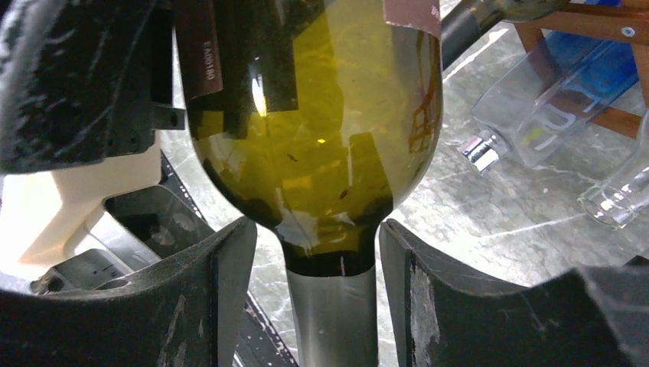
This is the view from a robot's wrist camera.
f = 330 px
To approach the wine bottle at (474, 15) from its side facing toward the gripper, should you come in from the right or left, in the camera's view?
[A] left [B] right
A
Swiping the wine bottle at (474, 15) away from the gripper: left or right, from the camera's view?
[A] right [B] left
A
